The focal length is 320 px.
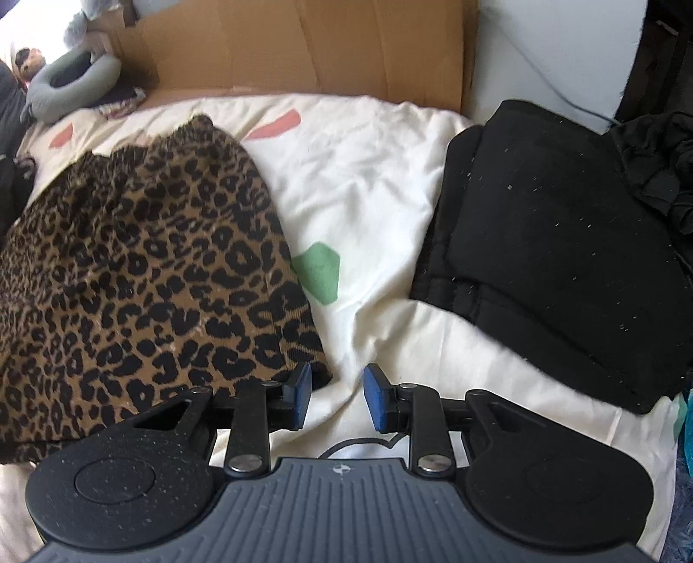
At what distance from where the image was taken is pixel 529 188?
23.3 centimetres

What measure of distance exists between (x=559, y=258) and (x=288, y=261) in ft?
0.68

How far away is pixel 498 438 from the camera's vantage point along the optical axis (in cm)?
6.4

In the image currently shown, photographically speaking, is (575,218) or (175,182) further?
(175,182)

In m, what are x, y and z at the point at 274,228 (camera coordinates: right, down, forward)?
(-0.056, -0.057, 0.260)

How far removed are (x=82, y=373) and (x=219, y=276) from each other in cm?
15.5

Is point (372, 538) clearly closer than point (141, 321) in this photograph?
Yes

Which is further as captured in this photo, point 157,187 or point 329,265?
point 157,187

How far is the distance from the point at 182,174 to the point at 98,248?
124mm

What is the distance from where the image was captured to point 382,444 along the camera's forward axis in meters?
0.19

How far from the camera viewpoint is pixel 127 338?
0.743ft

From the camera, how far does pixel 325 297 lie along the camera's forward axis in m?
0.24

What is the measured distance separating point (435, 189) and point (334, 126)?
0.16 meters

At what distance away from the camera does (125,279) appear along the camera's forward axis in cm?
25.5

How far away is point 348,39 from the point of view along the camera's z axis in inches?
13.50

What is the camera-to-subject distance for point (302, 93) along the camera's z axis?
1.541 ft

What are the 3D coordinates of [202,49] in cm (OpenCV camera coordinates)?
(-28.7, -50.5, 47.0)

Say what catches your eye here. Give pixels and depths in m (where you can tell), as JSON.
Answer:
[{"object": "bedsheet", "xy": [368, 182], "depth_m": 0.301}, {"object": "pale wall", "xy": [555, 48]}]
